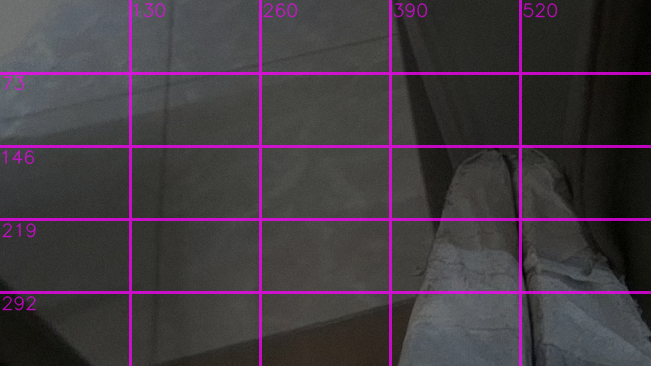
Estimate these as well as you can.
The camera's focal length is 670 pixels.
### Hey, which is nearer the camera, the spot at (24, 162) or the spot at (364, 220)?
spot at (364, 220)

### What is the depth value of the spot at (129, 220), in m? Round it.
1.00

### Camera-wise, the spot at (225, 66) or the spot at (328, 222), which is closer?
spot at (328, 222)

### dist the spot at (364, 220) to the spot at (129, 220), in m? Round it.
0.33

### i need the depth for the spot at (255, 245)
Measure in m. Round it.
0.93

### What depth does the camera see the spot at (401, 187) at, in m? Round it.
0.96

